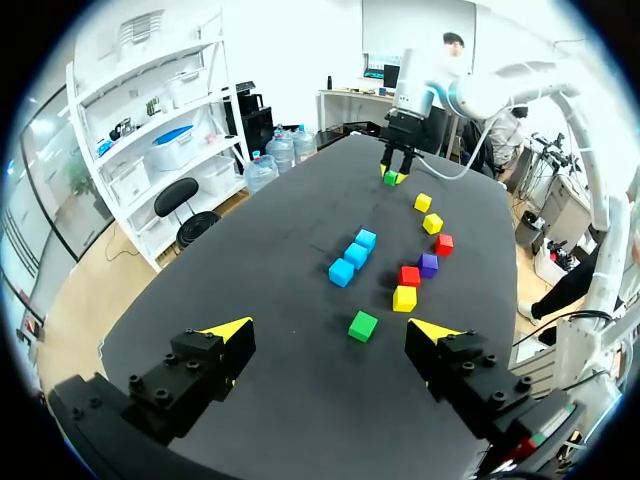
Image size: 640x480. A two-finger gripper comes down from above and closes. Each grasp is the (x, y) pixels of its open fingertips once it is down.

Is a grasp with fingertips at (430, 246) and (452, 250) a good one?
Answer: Yes

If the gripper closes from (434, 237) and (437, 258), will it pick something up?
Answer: Yes

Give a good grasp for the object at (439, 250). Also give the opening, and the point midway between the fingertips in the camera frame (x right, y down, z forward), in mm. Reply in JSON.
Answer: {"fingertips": [[426, 244], [457, 254]], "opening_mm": 72, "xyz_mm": [228, 10, 383]}

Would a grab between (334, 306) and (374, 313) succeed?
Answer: No

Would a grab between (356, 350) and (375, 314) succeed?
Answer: Yes

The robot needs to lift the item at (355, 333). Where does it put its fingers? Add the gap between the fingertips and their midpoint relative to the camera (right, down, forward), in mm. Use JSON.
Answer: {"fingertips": [[346, 321], [377, 337]], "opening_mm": 52, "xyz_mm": [47, 124, 286]}

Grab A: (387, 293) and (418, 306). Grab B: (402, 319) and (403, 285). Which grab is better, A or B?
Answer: A

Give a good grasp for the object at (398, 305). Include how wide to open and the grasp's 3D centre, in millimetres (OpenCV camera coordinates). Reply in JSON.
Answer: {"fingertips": [[386, 301], [417, 302]], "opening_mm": 53, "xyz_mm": [116, 92, 313]}

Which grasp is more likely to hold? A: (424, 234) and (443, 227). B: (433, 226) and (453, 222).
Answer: A

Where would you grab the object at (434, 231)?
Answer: [[414, 220], [447, 233]]

